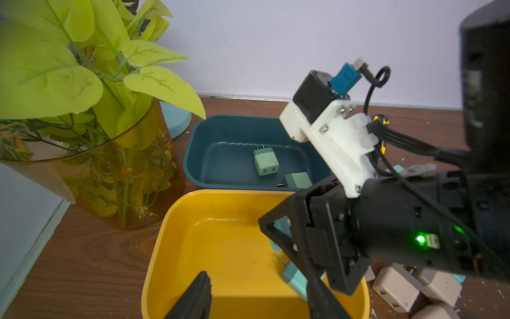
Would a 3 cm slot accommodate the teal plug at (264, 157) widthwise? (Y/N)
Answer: N
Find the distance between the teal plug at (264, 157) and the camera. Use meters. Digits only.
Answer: 0.351
